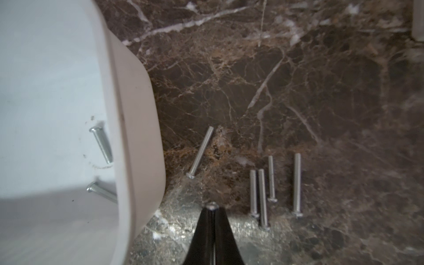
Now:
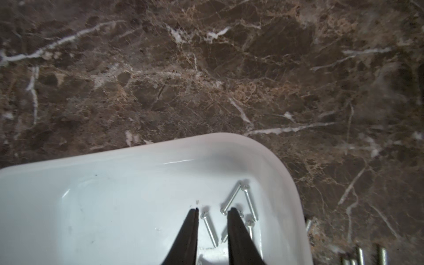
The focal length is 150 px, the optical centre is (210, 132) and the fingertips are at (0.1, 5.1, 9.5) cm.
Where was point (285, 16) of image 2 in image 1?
out of view
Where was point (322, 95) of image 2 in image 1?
out of view
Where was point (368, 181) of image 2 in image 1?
[285, 76]
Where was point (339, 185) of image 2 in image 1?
[249, 85]
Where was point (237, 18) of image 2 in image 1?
out of view
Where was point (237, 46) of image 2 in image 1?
out of view
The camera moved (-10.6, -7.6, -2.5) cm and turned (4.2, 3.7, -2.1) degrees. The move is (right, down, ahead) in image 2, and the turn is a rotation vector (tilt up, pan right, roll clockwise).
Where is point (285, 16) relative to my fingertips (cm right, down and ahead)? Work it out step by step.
Match in image 1: out of view, so can't triangulate
Estimated depth ≈ 16.9 cm
Right of the camera ≈ 8.5 cm
Down from the camera ≈ -12.3 cm
From the fingertips = (right, down, depth) - fingertips = (8.5, -12.3, 16.9) - (0.1, 5.1, 9.5) = (8.4, -17.4, 7.4) cm
If I closed now, would that point be between the fingertips? no
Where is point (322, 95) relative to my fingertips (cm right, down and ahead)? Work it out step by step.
Match in image 1: out of view, so can't triangulate
Estimated depth ≈ 15.9 cm
Right of the camera ≈ 12.0 cm
Down from the camera ≈ -3.7 cm
From the fingertips = (right, down, depth) - fingertips = (12.0, -3.7, 15.9) - (0.1, 5.1, 9.5) = (11.9, -8.8, 6.4) cm
If I closed now, would that point be between the fingertips? no
